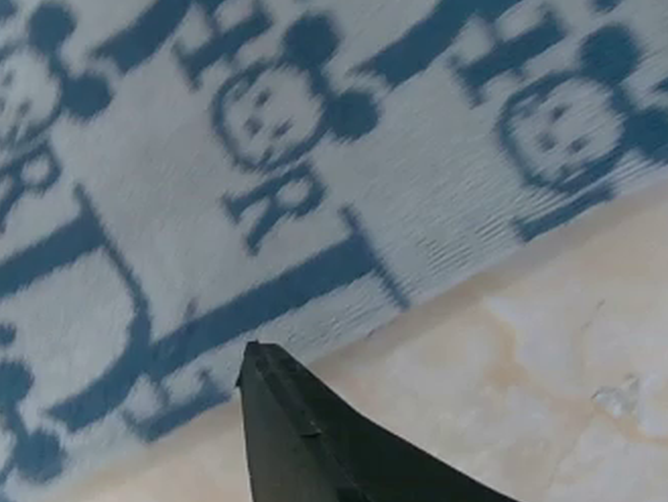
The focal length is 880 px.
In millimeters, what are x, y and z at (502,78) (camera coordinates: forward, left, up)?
(230, -40, 43)

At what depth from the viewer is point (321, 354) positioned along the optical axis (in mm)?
232

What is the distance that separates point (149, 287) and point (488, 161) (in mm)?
92

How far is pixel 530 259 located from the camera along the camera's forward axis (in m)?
0.233

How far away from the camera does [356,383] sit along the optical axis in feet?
0.772

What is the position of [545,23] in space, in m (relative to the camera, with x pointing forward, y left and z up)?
(0.229, -0.050, 0.056)

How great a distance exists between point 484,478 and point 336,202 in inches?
3.14

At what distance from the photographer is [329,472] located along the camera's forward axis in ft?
0.301

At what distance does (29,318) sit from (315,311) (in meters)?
0.077

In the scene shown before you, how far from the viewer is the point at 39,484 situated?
235 mm

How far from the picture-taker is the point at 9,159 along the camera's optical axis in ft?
0.741

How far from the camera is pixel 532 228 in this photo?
0.232 m

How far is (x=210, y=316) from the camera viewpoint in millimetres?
230

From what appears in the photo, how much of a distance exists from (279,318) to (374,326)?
2.4cm

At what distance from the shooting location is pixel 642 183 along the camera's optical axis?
23.2 cm

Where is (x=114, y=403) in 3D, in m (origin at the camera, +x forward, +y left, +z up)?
(0.232, 0.059, -0.041)

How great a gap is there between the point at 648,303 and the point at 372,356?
67mm

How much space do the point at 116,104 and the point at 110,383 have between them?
0.075 m
